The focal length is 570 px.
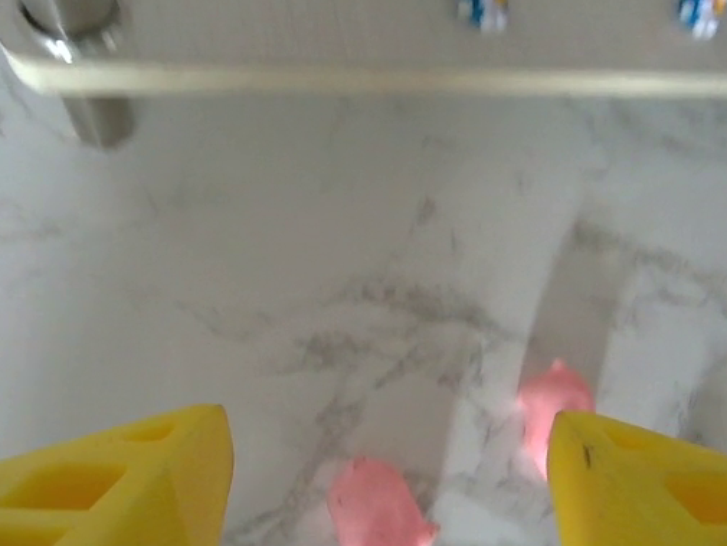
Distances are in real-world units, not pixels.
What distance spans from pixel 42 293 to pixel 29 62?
0.08 metres

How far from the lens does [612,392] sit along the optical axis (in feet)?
0.85

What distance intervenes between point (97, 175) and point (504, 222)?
18.2cm

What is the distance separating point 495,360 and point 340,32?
0.15 metres

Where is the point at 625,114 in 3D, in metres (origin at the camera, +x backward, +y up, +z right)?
(-0.320, 0.092, 0.153)

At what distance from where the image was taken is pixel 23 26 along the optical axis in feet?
0.55

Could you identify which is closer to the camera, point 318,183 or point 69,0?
point 69,0

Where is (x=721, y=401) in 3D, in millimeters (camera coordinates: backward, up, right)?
(-276, -65, 181)

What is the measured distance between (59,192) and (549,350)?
0.22 meters

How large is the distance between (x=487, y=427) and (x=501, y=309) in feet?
0.18

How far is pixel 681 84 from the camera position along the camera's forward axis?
0.25 metres

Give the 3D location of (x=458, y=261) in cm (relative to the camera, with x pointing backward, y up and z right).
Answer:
(-26.0, 0.5, 4.4)

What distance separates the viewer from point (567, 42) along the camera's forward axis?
0.23m

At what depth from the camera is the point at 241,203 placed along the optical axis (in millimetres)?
240

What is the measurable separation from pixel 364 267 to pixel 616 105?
0.624 feet

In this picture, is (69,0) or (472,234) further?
(472,234)

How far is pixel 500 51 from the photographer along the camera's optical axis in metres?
0.22

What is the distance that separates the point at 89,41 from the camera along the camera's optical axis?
172mm

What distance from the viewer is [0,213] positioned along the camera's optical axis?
0.21m

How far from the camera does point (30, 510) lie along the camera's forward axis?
63 millimetres

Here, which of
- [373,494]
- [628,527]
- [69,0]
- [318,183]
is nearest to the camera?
[628,527]

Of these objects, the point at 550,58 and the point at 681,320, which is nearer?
the point at 550,58

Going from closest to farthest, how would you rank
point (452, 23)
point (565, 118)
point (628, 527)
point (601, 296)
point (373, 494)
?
point (628, 527) → point (373, 494) → point (452, 23) → point (601, 296) → point (565, 118)
